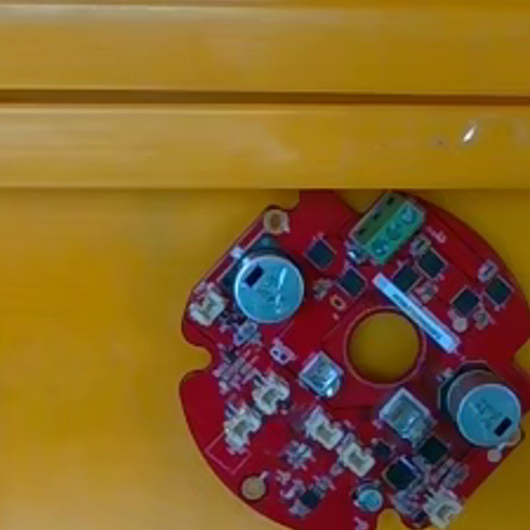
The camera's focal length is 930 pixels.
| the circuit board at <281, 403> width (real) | 3.6 inches |
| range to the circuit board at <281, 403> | 9.3 inches |
